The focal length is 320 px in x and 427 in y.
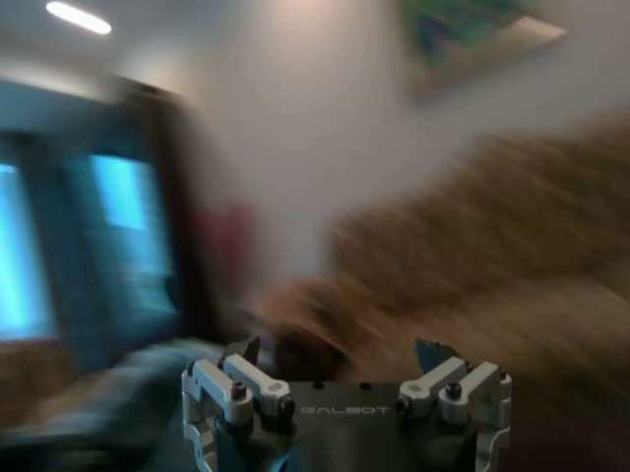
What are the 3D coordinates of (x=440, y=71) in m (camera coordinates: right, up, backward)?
(0.588, 0.617, -1.527)

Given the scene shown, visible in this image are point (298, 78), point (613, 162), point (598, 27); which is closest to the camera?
point (613, 162)

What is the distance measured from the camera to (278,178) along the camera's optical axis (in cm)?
197.0

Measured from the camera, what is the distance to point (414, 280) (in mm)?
1382

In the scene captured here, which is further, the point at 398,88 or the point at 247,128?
the point at 247,128

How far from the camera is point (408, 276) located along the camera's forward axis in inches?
54.93

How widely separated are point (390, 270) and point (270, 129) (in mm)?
1013

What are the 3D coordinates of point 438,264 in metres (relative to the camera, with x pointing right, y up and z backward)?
(0.508, -0.068, -1.344)

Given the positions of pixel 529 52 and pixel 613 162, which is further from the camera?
pixel 529 52

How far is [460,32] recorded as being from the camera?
146.9 cm

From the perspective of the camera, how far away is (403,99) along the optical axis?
1623 mm

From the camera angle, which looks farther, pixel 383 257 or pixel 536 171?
pixel 383 257

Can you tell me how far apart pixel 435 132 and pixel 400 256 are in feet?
1.744

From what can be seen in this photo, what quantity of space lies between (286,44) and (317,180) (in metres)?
0.614

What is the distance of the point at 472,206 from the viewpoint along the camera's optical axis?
4.189 ft

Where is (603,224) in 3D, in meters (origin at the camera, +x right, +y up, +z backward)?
(0.984, 0.046, -1.090)

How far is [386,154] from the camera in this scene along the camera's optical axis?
1691 mm

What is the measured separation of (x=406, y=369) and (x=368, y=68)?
117.2 cm

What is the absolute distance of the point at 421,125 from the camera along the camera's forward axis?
5.248ft

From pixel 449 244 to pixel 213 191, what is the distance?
61.11 inches

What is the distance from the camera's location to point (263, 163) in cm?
200.4

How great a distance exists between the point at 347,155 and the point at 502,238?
850mm

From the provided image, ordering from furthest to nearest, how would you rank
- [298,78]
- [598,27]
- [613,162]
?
[298,78]
[598,27]
[613,162]
